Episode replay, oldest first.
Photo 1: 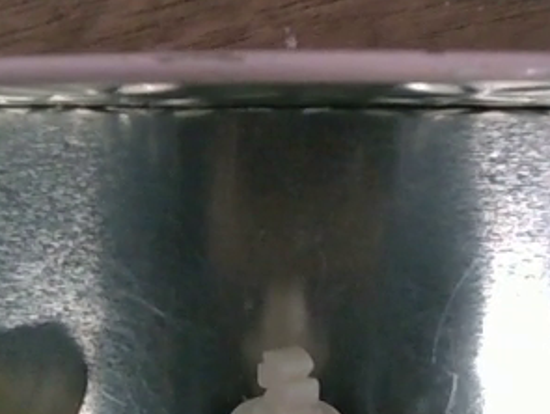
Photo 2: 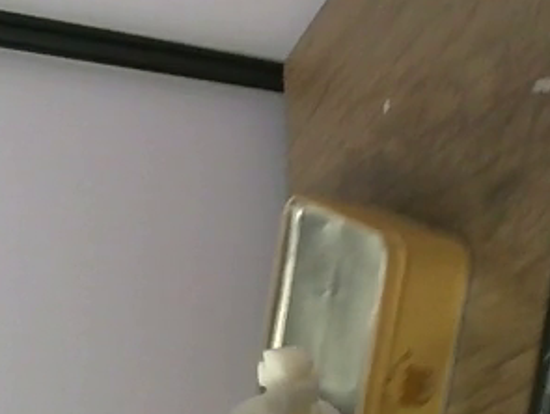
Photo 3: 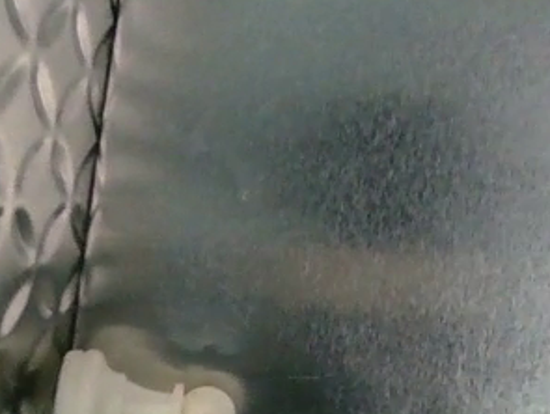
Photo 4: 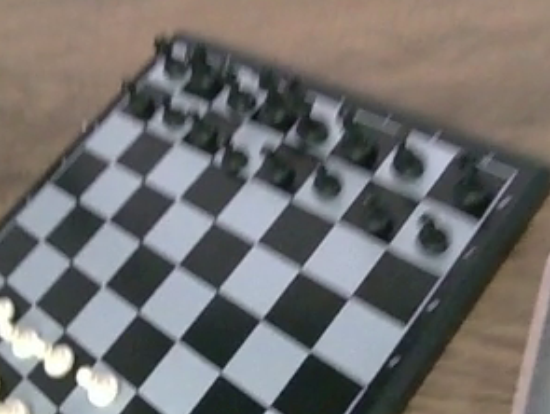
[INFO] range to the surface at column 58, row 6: 61.5 cm
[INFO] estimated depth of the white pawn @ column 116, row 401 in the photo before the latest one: 10.4 cm
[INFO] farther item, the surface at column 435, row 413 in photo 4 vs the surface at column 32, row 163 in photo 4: the surface at column 32, row 163 in photo 4
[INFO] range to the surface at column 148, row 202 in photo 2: 77.5 cm
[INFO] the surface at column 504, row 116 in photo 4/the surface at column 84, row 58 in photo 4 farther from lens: the surface at column 84, row 58 in photo 4
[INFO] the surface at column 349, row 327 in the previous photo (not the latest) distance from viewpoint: 10.6 cm
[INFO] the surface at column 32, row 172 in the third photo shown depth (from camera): 8.9 cm
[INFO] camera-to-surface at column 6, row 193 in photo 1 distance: 9.7 cm
